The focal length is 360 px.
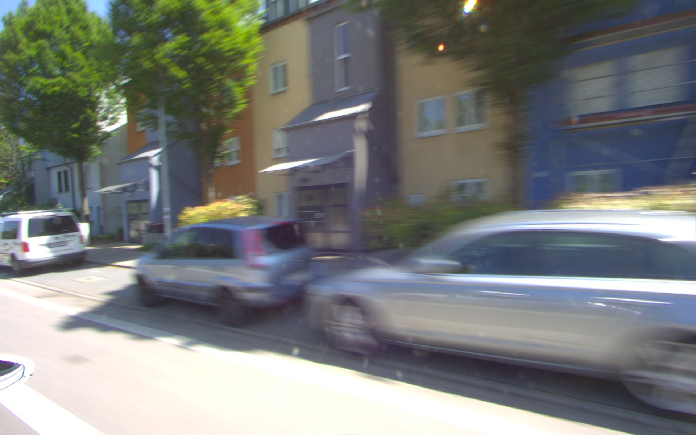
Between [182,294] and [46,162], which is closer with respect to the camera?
[182,294]

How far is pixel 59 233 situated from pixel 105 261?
4.85 ft

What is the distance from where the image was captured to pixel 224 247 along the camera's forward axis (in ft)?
17.3

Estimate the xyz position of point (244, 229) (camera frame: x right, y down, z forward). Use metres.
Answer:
(-1.55, 0.08, 5.28)

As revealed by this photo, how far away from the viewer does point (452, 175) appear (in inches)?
455

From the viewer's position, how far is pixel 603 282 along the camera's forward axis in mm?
2893

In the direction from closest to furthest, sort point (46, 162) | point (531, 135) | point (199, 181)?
point (531, 135)
point (199, 181)
point (46, 162)

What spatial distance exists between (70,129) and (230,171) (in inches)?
313

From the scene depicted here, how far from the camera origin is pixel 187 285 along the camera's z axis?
5.72 m

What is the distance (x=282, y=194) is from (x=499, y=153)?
29.8ft

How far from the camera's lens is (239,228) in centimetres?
535

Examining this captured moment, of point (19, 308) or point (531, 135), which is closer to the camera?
point (19, 308)

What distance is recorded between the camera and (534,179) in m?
10.3

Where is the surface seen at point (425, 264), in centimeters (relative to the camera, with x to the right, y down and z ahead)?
(76, 38, 350)

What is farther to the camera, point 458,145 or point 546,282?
point 458,145

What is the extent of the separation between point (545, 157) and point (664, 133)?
8.44ft

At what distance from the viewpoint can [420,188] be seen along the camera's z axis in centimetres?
1215

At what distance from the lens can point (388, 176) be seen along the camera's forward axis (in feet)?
39.9

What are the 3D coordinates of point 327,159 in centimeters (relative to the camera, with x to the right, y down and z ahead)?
(-59, -178, 1016)

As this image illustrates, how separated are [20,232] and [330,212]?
30.0ft

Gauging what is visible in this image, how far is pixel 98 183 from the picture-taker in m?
23.3

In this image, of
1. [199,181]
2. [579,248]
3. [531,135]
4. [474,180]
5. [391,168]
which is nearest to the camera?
[579,248]

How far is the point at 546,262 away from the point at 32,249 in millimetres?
13389
